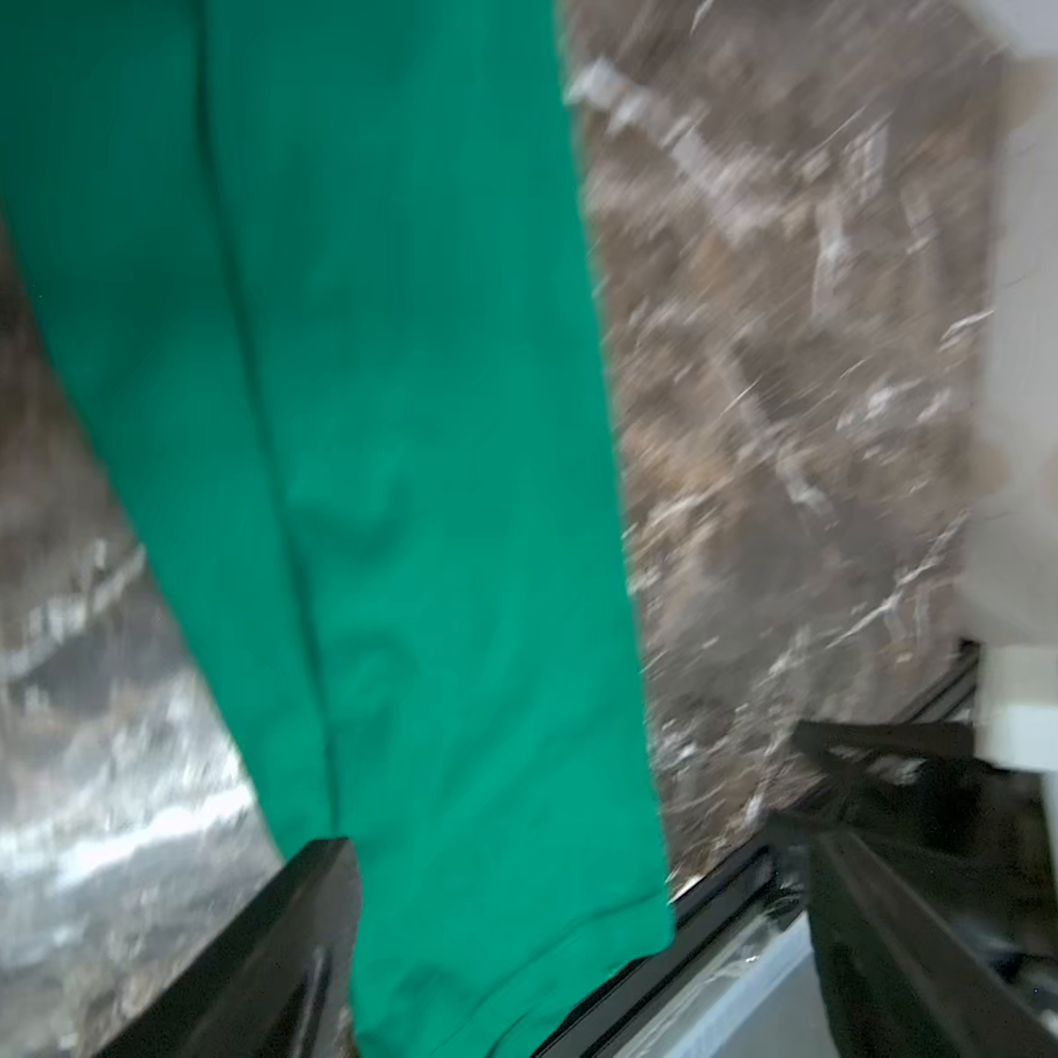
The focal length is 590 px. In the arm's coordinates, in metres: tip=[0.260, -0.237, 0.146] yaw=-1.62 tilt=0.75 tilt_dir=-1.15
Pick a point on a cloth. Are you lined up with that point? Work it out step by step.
Cloth: pixel (287, 185)
Going straight down, the gripper lands at: (326, 644)
Error right in the image ≈ -0.002 m
Error up in the image ≈ 0.129 m
Image right, in the arm's axes = (cos(yaw), sin(yaw)) = (cos(-1.62), sin(-1.62)) = (-0.049, -0.999)
Image up, in the arm's axes = (-sin(yaw), cos(yaw)) = (0.999, -0.049)
Move = error right × image right + error up × image up = -0.002 × (-0.049, -0.999) + 0.129 × (0.999, -0.049) = (0.129, -0.004) m
New position = tip + move = (0.260, -0.237) + (0.129, -0.004) = (0.389, -0.241) m
Length of the move = √(0.129² + (-0.004)²) = 0.129 m
Lined up (within 0.02 m)? 0.129 ≥ 0.02, so no
